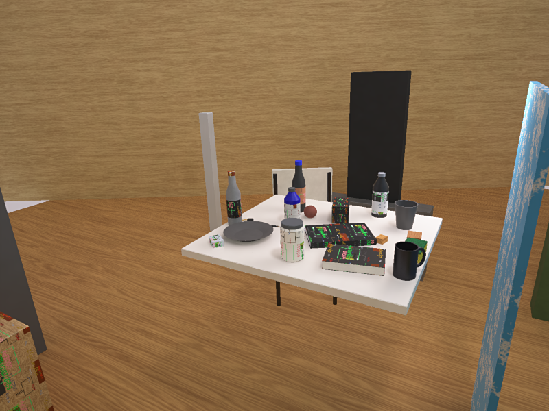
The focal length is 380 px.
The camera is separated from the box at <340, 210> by 154cm.
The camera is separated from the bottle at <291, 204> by 153cm.
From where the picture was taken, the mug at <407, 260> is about 110cm away.
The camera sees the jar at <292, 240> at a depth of 122cm.
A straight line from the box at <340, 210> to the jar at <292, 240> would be 39cm long.
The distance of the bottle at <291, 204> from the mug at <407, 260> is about 56cm.
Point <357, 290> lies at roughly 109cm from the camera.
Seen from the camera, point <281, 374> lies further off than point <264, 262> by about 71cm.
